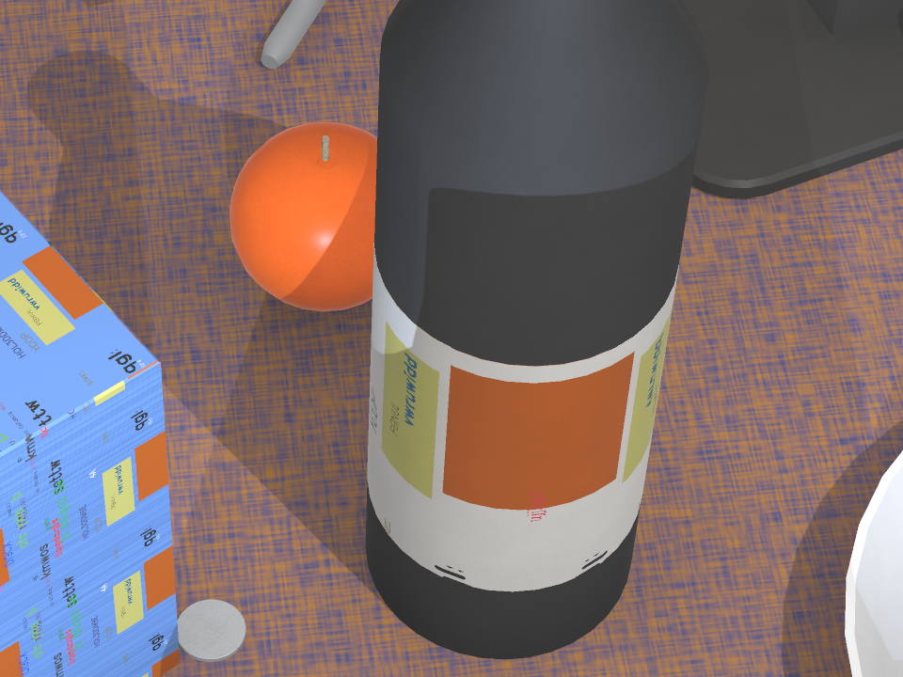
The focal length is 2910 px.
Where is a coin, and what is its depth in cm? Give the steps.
Position in the image: (211, 630)
Opposite edges: (178, 632), (245, 628)
Apparent size = √((245 - 178)² + (632 - 628)²) = 67 px
True size ≈ 2.2 cm
Depth = focal length × true size / apparent size = 2910 × 2.2 / 67 = 95.6 cm
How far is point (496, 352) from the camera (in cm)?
80.9
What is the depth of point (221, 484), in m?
0.97
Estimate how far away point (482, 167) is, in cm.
75.2
